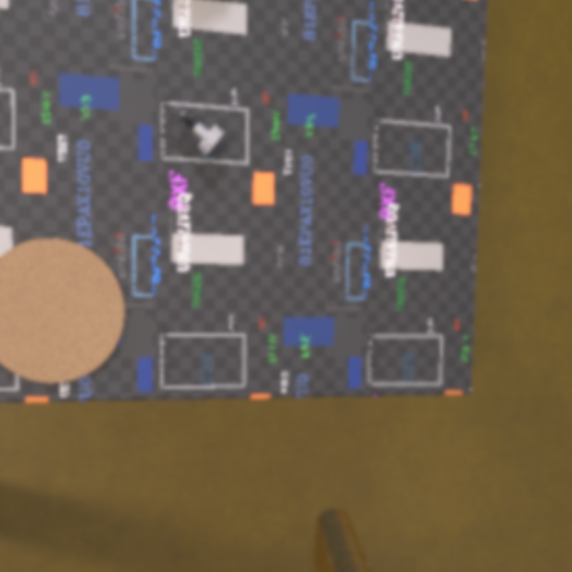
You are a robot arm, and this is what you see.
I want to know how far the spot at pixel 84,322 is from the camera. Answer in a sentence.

I'd say 43.0 centimeters.

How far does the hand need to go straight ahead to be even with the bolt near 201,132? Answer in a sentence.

That'd be 33.5 centimeters.

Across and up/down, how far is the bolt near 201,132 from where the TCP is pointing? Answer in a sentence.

Jog 1.4 centimeters right and 8.0 centimeters up.

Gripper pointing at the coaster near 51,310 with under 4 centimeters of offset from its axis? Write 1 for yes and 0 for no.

0

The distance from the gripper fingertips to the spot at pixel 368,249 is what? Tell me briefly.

37.6 centimeters in a straight line.

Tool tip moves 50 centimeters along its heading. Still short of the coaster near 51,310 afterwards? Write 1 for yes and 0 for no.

0

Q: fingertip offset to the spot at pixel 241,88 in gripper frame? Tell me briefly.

Looks like 4.2 centimeters right, 10.8 centimeters up and 36.3 centimeters forward.

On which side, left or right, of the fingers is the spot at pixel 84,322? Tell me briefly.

Hmm, left.

